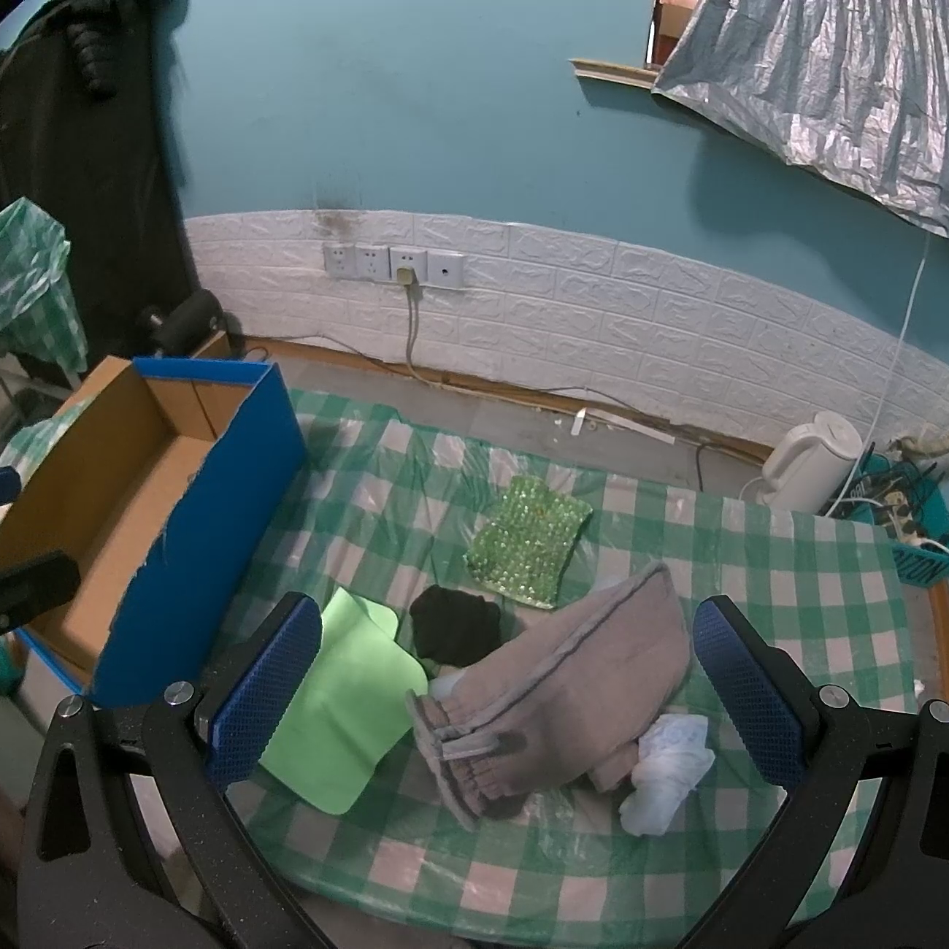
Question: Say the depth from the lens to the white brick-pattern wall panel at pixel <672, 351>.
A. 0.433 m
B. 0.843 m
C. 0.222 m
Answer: B

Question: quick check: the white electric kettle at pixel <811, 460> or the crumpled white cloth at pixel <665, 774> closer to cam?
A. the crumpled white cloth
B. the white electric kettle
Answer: A

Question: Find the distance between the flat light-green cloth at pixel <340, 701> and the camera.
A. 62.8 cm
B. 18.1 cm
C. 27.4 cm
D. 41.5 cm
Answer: C

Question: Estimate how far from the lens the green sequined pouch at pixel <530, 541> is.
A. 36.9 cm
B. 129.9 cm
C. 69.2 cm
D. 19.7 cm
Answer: A

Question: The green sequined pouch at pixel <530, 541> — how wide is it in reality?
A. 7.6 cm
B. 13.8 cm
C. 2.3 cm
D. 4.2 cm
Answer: A

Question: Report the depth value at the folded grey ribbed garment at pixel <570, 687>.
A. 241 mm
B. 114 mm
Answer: A

